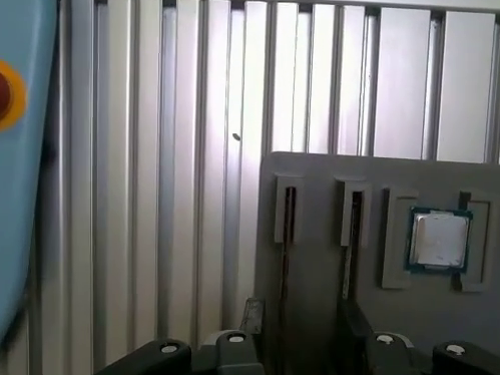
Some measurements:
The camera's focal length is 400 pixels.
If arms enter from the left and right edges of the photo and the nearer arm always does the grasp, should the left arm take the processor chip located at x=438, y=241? no
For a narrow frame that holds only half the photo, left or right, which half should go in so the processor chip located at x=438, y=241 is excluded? left
